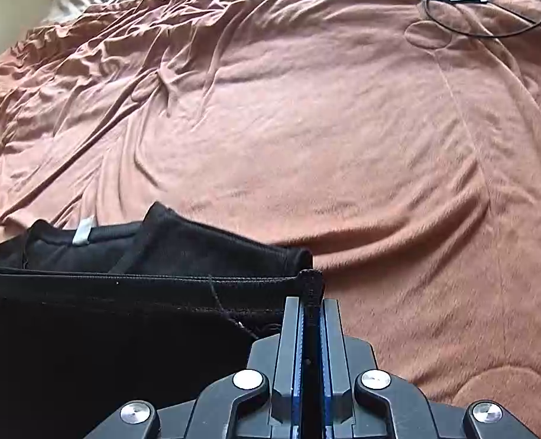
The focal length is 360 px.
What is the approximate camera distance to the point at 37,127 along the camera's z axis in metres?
0.531

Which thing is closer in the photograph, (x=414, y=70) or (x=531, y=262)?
(x=531, y=262)

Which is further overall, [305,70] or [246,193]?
[305,70]

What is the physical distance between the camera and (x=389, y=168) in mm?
250

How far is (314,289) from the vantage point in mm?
124

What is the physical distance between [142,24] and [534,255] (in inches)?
29.31

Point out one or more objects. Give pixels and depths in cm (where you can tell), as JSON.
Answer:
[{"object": "blanket", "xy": [372, 146], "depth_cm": 26.9}, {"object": "shirt", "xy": [77, 347]}]

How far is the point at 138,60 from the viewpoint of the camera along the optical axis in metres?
0.522

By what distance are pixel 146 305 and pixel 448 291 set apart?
152mm

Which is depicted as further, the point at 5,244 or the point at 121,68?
the point at 121,68

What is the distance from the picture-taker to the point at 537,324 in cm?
15.0

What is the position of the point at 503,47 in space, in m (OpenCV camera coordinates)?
(0.241, -0.184, 0.299)

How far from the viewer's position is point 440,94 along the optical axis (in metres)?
0.285

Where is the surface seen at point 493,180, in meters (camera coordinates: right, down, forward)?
(0.151, -0.027, 0.215)

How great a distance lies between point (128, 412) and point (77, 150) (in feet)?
1.453

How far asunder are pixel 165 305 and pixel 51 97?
0.624 metres

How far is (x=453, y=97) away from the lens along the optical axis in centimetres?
27.9

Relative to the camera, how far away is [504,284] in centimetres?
17.1
